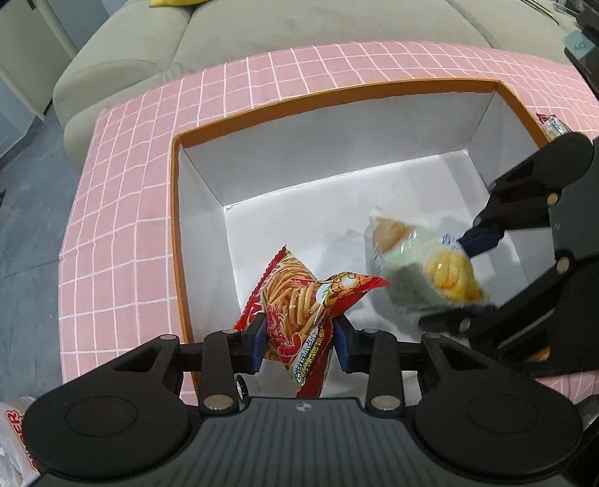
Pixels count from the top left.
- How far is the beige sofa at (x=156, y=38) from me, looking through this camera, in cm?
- Around 47.7 cm
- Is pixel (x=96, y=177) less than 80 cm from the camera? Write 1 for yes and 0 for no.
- 1
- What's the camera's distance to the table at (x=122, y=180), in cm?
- Around 33.1 cm
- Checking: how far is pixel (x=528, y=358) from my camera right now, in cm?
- Around 8.7 cm
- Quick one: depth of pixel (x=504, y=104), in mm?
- Around 191 mm
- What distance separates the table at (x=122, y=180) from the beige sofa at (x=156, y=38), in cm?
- Around 43.1 cm
